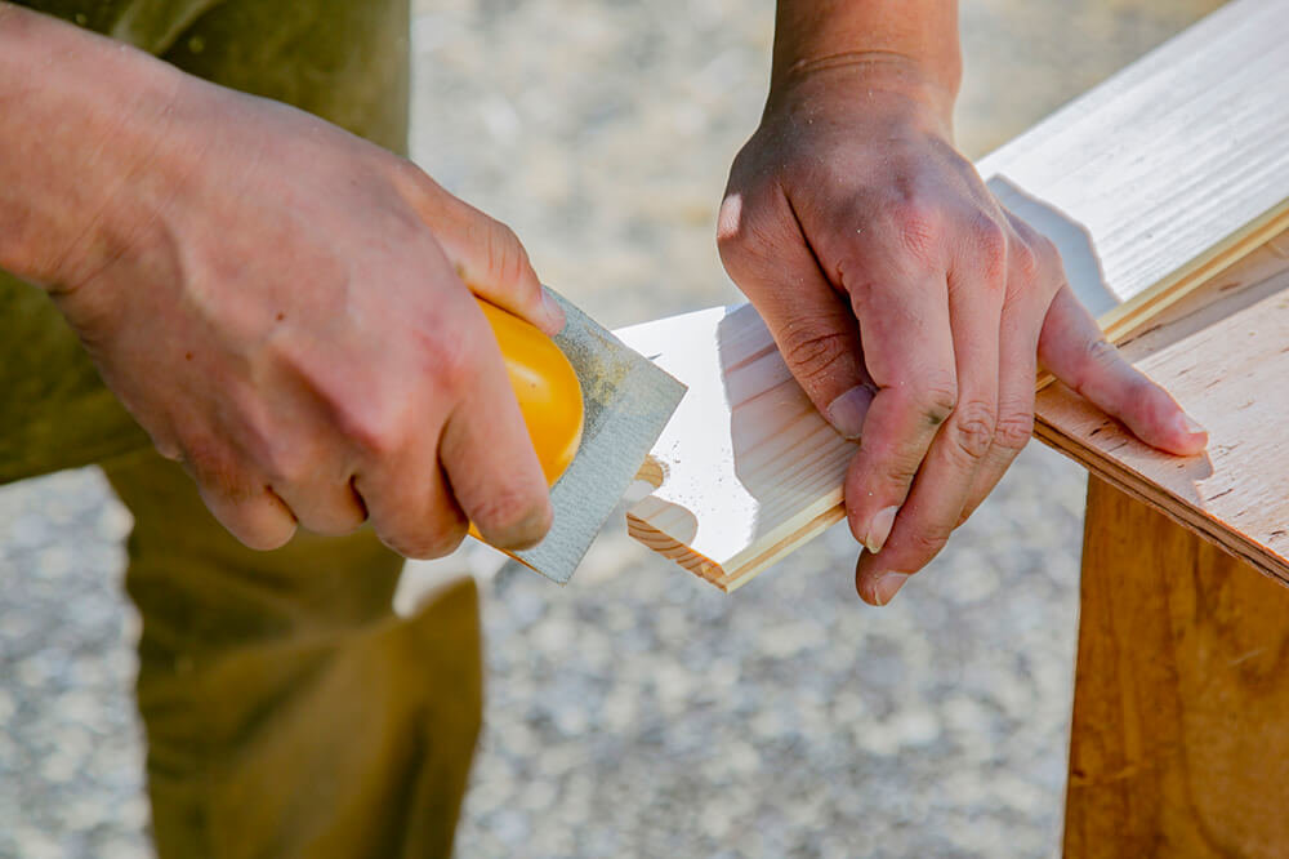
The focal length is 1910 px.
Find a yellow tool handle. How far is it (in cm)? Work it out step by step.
Location: (540, 391)
Edge pixels: (517, 316), (563, 471)
Apparent size = √((563 − 517)² + (471 − 316)²) = 162 px
True size ≈ 4.3 cm
Depth = focal length × true size ÷ apparent size = 1910 × 4.3 ÷ 162 = 50.7 cm
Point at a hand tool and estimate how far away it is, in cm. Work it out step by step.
Location: (602, 427)
Edge pixels: (571, 303), (571, 574)
Apparent size = 574 − 303 = 271 px
True size ≈ 7.6 cm
Depth = focal length × true size ÷ apparent size = 1910 × 7.6 ÷ 271 = 53.6 cm
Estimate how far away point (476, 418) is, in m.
0.488
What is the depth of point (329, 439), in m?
0.484
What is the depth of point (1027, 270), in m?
0.569
